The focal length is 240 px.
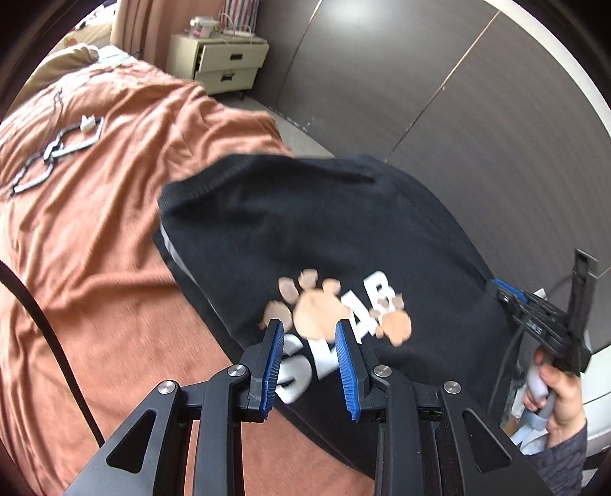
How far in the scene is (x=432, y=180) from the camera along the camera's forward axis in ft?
2.882

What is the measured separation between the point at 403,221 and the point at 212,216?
180mm

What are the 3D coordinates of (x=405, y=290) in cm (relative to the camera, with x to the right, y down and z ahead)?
(8.2, 2.1, 18.3)

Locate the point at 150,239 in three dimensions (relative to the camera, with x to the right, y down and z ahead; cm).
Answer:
(-14.2, -2.3, 18.0)

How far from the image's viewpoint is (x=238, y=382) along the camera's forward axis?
70 mm

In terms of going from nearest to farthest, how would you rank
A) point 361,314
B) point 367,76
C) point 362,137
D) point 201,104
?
point 361,314
point 201,104
point 367,76
point 362,137

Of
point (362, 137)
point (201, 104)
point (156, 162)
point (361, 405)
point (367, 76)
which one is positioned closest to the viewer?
point (361, 405)

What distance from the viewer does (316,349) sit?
0.133m

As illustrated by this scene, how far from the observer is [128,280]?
0.503ft

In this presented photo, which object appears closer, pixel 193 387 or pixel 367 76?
pixel 193 387

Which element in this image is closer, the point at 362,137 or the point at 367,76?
the point at 367,76

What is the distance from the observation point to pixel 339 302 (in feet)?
0.518

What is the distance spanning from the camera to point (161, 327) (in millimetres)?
154

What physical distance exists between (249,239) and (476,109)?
98.0cm

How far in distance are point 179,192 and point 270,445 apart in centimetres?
19.6

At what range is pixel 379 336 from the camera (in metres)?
0.153

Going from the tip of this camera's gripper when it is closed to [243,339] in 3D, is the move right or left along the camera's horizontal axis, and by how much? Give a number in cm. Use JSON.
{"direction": "left", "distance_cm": 3.5}

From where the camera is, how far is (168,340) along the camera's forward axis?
0.497 feet

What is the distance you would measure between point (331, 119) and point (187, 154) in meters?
0.973

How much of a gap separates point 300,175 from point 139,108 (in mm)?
329

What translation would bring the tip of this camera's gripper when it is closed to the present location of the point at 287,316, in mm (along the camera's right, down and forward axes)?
(-11, -3, 9)

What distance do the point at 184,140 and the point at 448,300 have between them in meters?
0.359

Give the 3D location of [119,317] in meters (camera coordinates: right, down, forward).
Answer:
(-0.150, 0.042, 0.141)

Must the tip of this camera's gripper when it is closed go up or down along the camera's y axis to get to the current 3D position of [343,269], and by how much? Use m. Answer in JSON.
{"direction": "up", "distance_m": 0.031}

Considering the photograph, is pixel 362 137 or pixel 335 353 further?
pixel 362 137

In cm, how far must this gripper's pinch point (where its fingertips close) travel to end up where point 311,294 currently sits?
2.8

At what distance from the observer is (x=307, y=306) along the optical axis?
149mm
